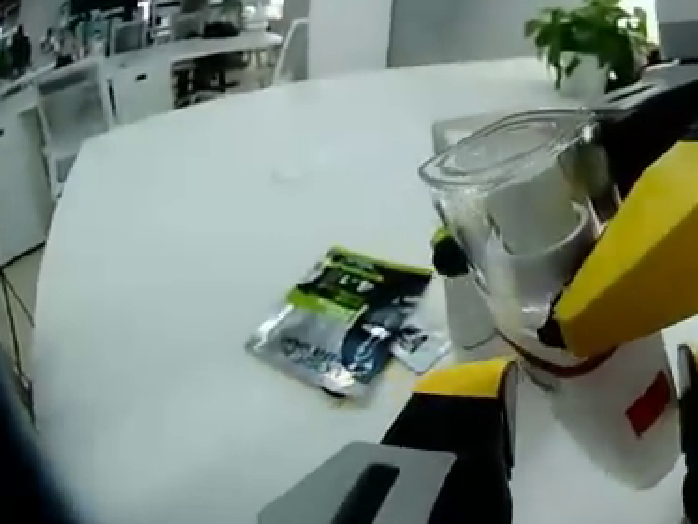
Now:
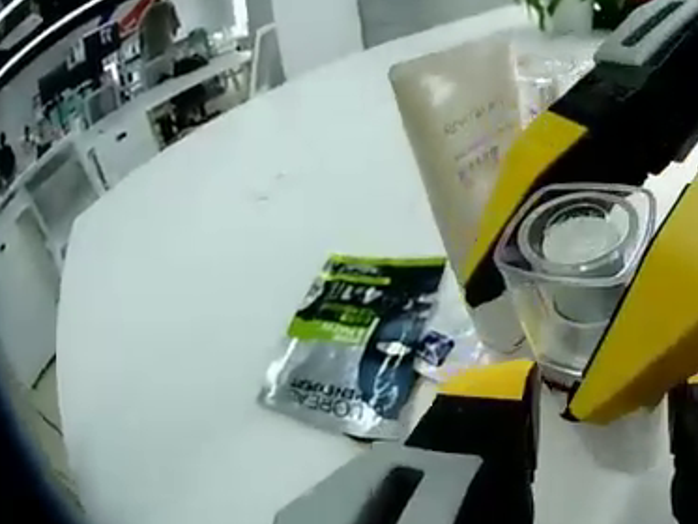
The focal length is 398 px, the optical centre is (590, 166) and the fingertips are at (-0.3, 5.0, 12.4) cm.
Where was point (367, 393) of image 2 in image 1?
[347, 360]
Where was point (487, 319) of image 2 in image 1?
[462, 323]
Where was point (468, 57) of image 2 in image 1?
[486, 99]
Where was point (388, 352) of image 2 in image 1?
[371, 333]
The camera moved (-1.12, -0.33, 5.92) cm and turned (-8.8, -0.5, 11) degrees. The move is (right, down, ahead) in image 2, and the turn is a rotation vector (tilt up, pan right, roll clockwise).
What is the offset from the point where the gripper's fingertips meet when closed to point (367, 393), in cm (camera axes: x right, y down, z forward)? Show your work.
Match in image 1: (347, 360)
Lens distortion: too large to triangulate
Depth ≈ 18.1 cm
Right of the camera ≈ -13.3 cm
Down from the camera ≈ 13.5 cm
Offset = (right, down, depth) − fingertips = (-13.3, 13.5, 18.1) − (-0.3, 5.0, 12.4) = (-13.0, 8.5, 5.7) cm
If I closed now, would that point be between the fingertips? no
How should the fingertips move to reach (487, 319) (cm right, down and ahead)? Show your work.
Match in image 1: (462, 323)
Lens distortion: too large to triangulate
Depth ≈ 18.0 cm
Right of the camera ≈ -5.0 cm
Down from the camera ≈ 7.4 cm
Offset = (right, down, depth) − fingertips = (-5.0, 7.4, 18.0) − (-0.3, 5.0, 12.4) = (-4.7, 2.4, 5.6) cm
If I closed now, would that point be between the fingertips? no
